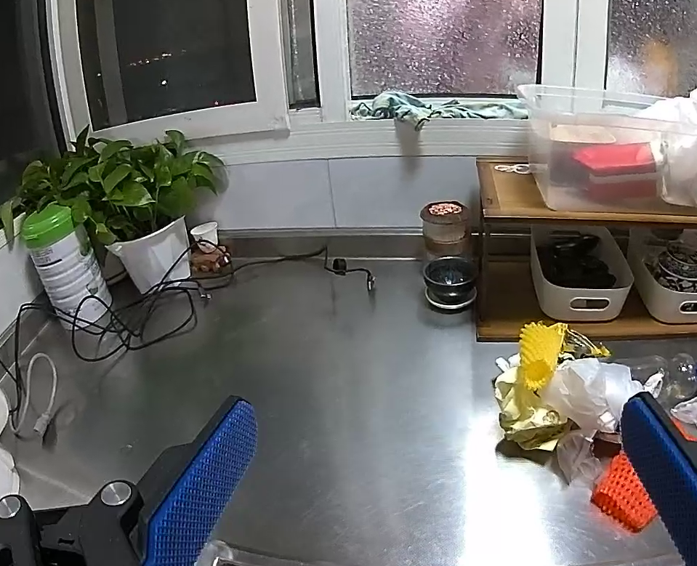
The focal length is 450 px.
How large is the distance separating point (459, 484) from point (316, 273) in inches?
18.52

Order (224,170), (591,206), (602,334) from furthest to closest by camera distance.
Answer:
(224,170), (602,334), (591,206)

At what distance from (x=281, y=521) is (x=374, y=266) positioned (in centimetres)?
48.4

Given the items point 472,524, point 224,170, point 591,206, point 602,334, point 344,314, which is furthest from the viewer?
point 224,170

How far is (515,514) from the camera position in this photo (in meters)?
0.374

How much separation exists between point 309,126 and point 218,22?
257 mm

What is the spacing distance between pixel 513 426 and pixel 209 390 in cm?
39.8

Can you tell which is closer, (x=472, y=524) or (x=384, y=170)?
(x=472, y=524)

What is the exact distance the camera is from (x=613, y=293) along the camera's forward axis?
1.760 feet

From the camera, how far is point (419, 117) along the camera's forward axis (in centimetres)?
66.9

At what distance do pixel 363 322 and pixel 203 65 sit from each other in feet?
1.746

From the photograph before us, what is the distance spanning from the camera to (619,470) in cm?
36.0

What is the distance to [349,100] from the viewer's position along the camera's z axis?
70.5cm

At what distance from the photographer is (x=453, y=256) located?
68.9 centimetres

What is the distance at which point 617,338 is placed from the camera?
547 mm

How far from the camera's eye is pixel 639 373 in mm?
486

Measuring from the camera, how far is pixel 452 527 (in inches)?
14.88

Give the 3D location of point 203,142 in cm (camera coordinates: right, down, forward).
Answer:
(-28.2, -25.8, 78.4)

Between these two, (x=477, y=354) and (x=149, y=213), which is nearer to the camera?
(x=477, y=354)

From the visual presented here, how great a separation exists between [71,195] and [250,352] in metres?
0.452

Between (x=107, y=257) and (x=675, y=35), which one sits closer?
(x=675, y=35)

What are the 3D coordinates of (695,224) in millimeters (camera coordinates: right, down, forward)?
(431, -74, 434)

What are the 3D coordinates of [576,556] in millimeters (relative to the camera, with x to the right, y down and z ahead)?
(197, 260, 319)
